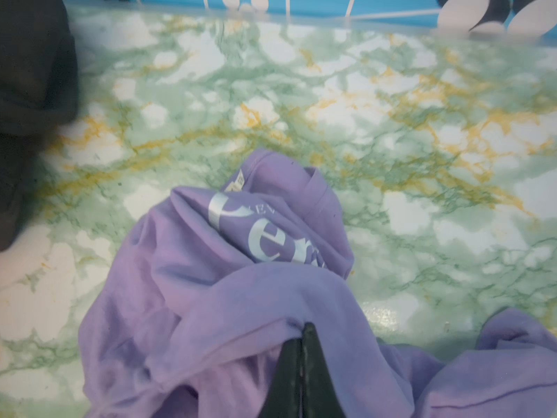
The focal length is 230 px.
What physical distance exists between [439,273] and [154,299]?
24.0cm

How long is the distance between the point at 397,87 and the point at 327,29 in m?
0.12

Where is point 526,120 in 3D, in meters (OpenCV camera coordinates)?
(0.273, -0.092, 0.232)

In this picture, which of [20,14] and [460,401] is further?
[20,14]

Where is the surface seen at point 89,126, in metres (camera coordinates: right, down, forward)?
(-0.213, -0.089, 0.283)

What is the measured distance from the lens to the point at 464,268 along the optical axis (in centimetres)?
20.4

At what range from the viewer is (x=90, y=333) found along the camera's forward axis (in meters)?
0.20

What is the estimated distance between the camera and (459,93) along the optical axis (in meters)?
0.25

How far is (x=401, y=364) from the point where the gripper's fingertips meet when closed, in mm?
139

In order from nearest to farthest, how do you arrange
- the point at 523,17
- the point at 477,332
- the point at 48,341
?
the point at 477,332, the point at 48,341, the point at 523,17

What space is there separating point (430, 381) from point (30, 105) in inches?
16.24

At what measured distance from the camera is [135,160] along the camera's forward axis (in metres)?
0.27

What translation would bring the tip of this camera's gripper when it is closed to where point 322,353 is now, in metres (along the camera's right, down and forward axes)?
(0.008, -0.003, -0.017)

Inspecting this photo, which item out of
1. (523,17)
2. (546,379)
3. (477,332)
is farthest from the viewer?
(523,17)

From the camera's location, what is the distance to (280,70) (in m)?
0.28

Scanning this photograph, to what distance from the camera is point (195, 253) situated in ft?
0.54

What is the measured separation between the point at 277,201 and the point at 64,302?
21.7 centimetres

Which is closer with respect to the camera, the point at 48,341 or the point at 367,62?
the point at 48,341

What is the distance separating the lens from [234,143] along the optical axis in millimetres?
259

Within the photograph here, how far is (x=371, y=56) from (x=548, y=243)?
259 millimetres

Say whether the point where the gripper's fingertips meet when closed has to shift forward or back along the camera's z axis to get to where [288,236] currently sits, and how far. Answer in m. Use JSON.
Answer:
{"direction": "forward", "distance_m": 0.079}

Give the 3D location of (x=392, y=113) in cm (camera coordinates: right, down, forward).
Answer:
(12.9, -10.1, 25.0)

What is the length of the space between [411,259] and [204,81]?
293 millimetres

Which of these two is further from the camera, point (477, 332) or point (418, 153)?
point (418, 153)

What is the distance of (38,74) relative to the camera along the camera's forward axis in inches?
9.48

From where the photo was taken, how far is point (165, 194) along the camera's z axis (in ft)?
0.83

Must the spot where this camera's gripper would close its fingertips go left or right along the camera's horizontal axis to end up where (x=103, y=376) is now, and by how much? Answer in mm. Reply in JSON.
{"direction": "left", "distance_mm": 133}
